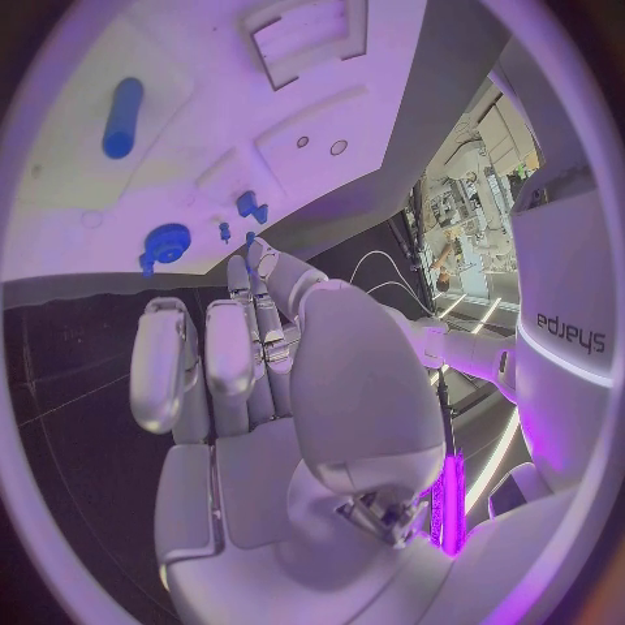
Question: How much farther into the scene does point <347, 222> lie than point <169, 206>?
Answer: 33.7 centimetres

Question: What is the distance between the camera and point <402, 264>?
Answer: 68.6 centimetres

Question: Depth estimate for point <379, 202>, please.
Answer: 41.9 centimetres

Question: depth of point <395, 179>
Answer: 31.6 centimetres

